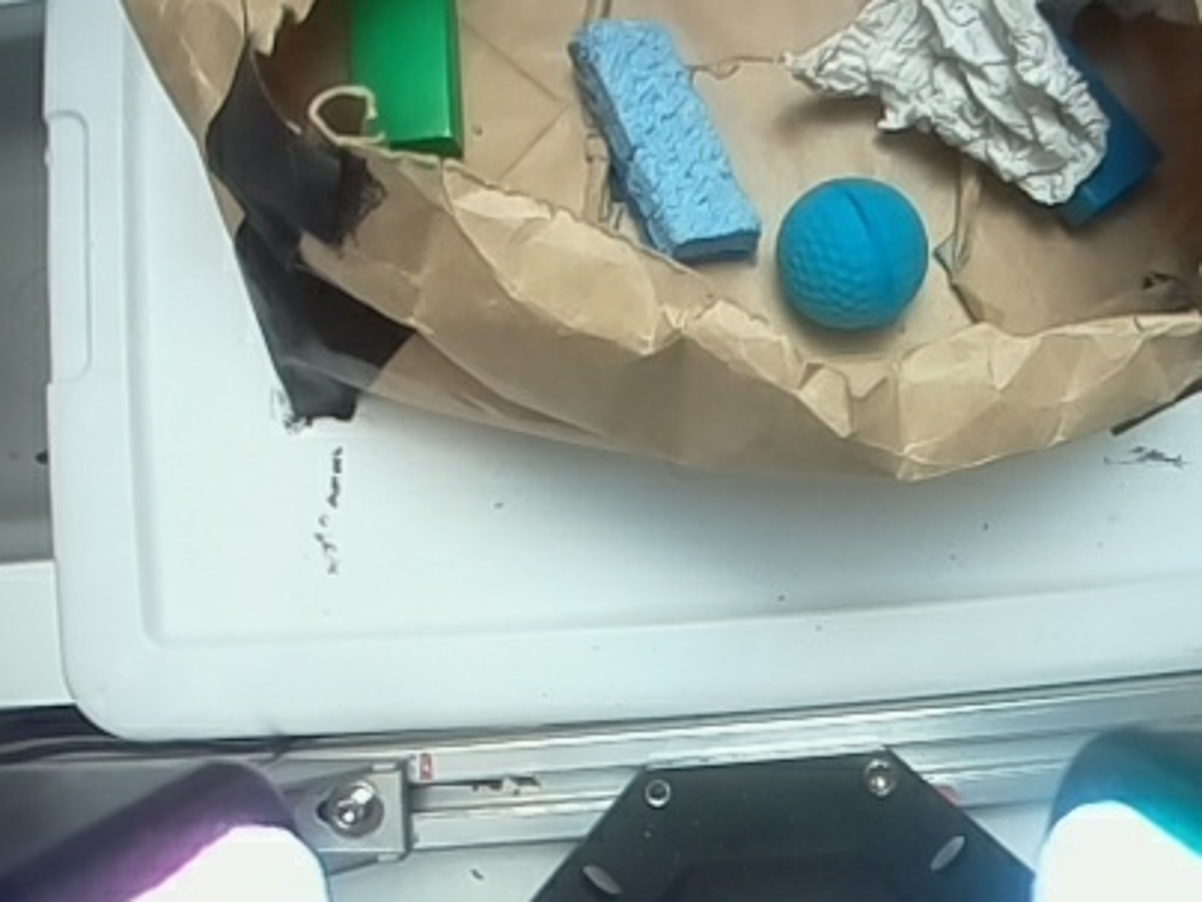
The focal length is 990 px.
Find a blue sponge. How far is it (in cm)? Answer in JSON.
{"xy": [676, 180], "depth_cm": 27.1}
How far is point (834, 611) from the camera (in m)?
0.288
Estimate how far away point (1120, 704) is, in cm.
28.7
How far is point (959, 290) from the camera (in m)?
0.281
